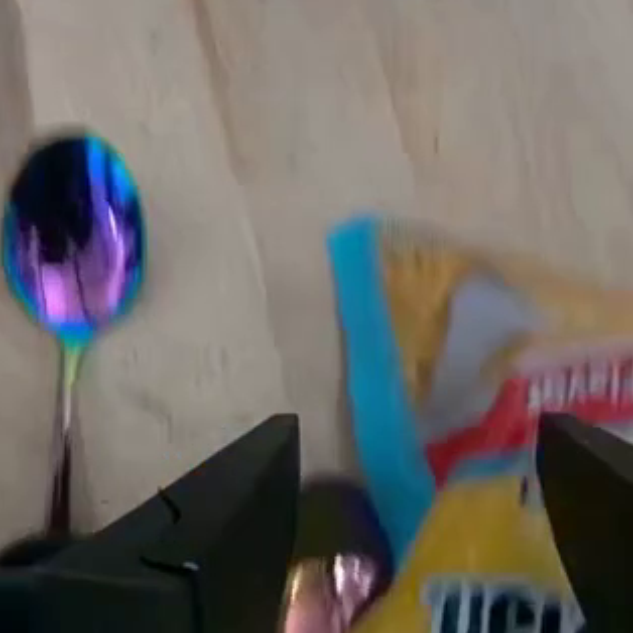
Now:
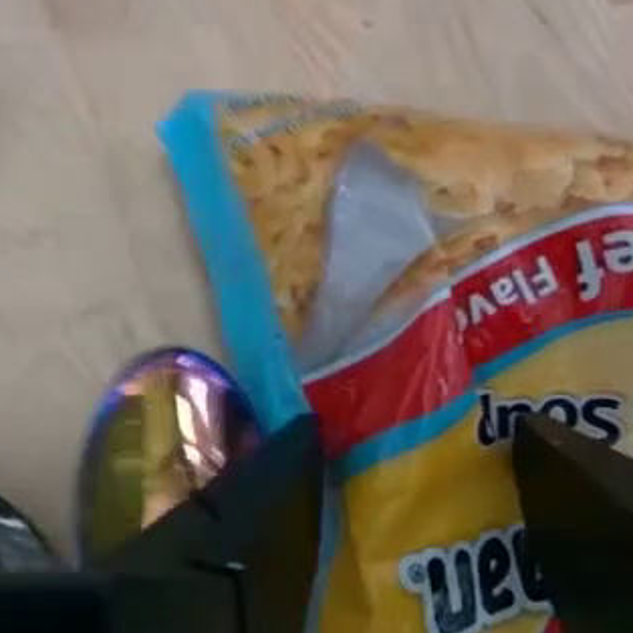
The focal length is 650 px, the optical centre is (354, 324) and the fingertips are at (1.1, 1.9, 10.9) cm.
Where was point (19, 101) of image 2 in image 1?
[204, 234]
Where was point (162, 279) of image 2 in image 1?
[305, 399]
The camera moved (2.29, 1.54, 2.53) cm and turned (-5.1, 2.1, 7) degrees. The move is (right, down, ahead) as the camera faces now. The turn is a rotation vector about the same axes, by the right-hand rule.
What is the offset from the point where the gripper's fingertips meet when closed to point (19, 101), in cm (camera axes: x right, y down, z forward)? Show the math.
In image 1: (204, 234)
Lens distortion: small
Without the rotation = (204, 234) rotated by (5.1, -2.1, -7) degrees = (162, 194)
Disparity in x = 162 − 19 = 143 px
Pixels from centre = 162 − 354 = -192 px
Depth = (focal length × move right − pixels from centre × move ahead) / disparity = (650 × 2.29 − (-192) × 2.53) / 143 = (1488.5 − (-485.76)) / 143 = 1974.26 / 143 = 13.8 cm
Right of the camera = (x − centre x) × depth / focal length = (19 − 354) × 13.8 / 650 = -7.1 cm
Down from the camera = (y − centre y) × depth / focal length = (101 − 324) × 13.8 / 650 = -4.7 cm
Offset = (right, down, depth) − fingertips = (-7.1, -4.7, 13.8) − (1.1, 1.9, 10.9) = (-8.2, -6.6, 2.9) cm
If I closed now, would that point be between the fingertips? no
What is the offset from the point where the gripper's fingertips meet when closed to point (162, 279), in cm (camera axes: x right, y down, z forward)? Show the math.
In image 1: (305, 399)
Lens distortion: small
Without the rotation = (305, 399) rotated by (5.1, -2.1, -7) degrees = (287, 348)
Disparity in x = 287 − 162 = 125 px
Pixels from centre = 287 − 354 = -67 px
Depth = (focal length × move right − pixels from centre × move ahead) / disparity = (650 × 2.29 − (-67) × 2.53) / 125 = (1488.5 − (-169.51)) / 125 = 1658.01 / 125 = 13.3 cm
Right of the camera = (x − centre x) × depth / focal length = (162 − 354) × 13.3 / 650 = -3.9 cm
Down from the camera = (y − centre y) × depth / focal length = (279 − 324) × 13.3 / 650 = -0.9 cm
Offset = (right, down, depth) − fingertips = (-3.9, -0.9, 13.3) − (1.1, 1.9, 10.9) = (-5.0, -2.8, 2.4) cm
If I closed now, would that point be between the fingertips? no
